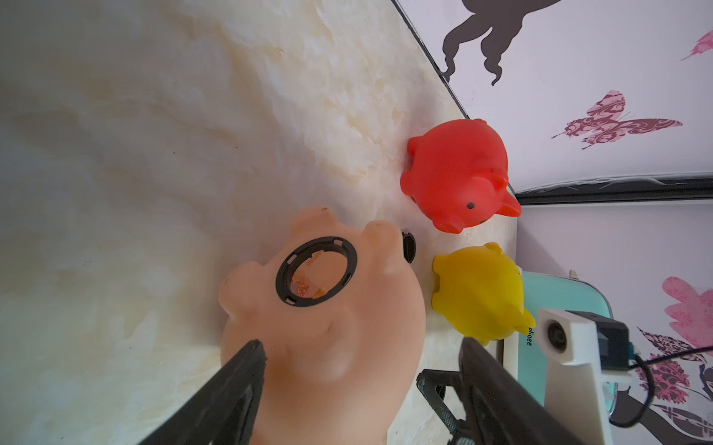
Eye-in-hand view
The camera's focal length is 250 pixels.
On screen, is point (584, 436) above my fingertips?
no
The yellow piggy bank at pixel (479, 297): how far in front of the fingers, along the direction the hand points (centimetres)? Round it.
16
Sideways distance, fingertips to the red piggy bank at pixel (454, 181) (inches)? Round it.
right: 4
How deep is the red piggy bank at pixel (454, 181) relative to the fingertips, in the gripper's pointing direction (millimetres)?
171
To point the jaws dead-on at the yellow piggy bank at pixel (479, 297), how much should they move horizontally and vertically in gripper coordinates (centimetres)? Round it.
right: 14, then down: 13
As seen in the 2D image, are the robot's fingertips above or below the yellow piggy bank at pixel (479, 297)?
below
